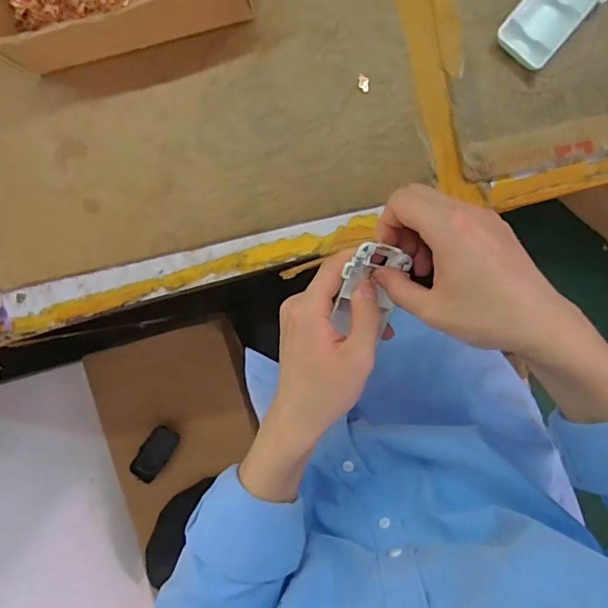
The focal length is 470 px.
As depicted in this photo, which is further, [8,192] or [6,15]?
[8,192]

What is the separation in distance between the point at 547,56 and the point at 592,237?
90.3 centimetres

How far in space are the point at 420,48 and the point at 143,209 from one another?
0.273 meters

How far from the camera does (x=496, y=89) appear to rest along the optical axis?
0.385 metres

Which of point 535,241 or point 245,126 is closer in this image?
point 245,126

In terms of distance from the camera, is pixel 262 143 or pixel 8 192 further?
pixel 8 192

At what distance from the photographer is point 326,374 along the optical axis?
31.5 centimetres

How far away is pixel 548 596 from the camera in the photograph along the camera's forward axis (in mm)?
263

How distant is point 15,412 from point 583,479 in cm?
75.2

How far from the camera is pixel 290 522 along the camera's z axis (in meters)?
0.370

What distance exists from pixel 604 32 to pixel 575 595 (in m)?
0.407

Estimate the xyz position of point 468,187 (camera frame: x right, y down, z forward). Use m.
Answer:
(0.140, -0.099, 0.397)

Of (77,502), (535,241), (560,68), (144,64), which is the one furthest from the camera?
(535,241)

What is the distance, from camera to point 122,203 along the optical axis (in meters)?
0.440

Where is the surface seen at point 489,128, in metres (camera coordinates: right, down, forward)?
(0.153, -0.144, 0.386)

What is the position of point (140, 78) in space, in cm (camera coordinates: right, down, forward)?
(-14.7, -20.3, 44.6)

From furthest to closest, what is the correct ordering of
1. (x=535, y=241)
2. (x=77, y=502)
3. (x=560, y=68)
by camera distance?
1. (x=535, y=241)
2. (x=77, y=502)
3. (x=560, y=68)

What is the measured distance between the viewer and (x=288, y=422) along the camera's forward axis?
1.050 ft

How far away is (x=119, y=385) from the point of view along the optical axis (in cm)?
114.7

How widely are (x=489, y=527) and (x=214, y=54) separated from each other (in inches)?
18.07

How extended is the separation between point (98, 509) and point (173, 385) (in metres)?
0.426

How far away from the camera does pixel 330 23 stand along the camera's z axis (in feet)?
1.327

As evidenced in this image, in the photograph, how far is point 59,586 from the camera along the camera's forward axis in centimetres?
70.7
